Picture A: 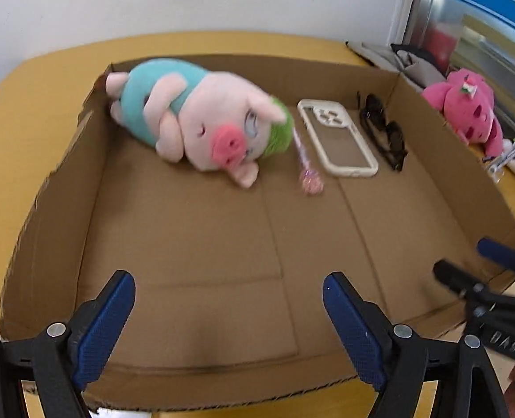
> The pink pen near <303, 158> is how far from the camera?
11.8 inches
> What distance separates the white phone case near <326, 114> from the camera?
14.7 inches
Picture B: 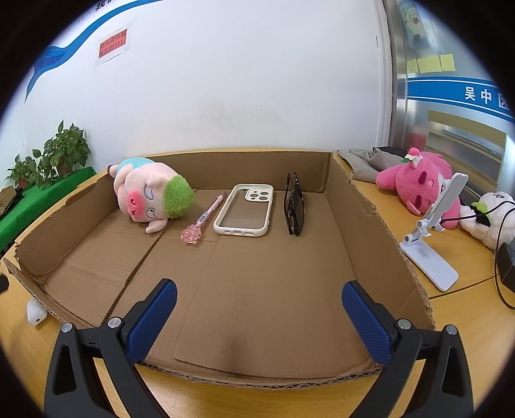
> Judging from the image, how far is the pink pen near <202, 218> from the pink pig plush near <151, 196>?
3.4 inches
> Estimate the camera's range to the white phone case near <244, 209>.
12.6 inches
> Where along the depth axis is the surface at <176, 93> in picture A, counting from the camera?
8.7 inches
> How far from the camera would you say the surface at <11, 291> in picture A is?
4.0 inches
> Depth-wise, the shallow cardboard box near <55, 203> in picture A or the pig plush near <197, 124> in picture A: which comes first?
the shallow cardboard box
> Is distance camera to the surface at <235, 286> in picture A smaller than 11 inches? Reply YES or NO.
YES
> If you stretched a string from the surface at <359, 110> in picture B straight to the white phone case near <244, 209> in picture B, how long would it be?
30.5 inches
